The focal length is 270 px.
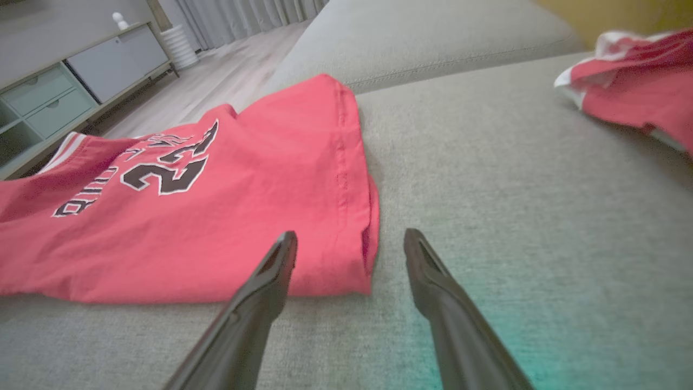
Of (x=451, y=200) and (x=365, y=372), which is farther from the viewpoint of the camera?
(x=451, y=200)

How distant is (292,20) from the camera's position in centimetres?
300.4

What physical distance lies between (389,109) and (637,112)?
0.158m

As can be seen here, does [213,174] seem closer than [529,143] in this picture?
No

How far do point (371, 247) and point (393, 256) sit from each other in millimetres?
11

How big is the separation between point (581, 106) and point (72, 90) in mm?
2513

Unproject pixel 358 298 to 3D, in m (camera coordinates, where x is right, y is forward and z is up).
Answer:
(0.005, 0.113, -0.035)

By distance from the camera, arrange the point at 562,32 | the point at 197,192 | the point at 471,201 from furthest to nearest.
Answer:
1. the point at 562,32
2. the point at 197,192
3. the point at 471,201

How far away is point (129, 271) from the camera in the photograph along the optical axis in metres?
0.151

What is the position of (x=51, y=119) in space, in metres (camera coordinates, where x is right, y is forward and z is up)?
(-1.772, 1.502, 0.582)

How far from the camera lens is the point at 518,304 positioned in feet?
0.320

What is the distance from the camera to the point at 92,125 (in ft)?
6.034

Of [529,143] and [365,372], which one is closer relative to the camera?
[365,372]

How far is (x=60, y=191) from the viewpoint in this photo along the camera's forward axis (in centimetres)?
23.8

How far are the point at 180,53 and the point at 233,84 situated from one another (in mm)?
1373

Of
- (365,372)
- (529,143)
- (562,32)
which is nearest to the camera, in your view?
(365,372)

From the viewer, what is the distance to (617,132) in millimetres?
147

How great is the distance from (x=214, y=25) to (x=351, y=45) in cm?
362.5

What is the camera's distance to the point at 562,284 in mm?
99

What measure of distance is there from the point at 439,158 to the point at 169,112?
2.121 m

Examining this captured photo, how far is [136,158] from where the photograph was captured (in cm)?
25.6

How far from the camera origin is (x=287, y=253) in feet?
0.311

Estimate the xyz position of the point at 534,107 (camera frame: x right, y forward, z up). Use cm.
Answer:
(13.1, 18.2, 7.6)
